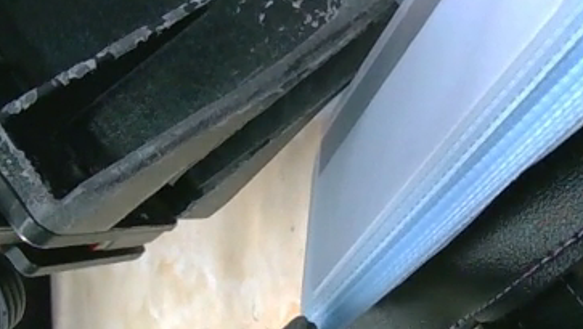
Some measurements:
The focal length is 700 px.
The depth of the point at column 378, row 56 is 16.2 cm.
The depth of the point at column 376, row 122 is 15.3 cm.
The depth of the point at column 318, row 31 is 14.7 cm.
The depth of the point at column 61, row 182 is 14.7 cm.
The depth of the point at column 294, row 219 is 22.3 cm.
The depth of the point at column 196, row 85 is 15.2 cm.
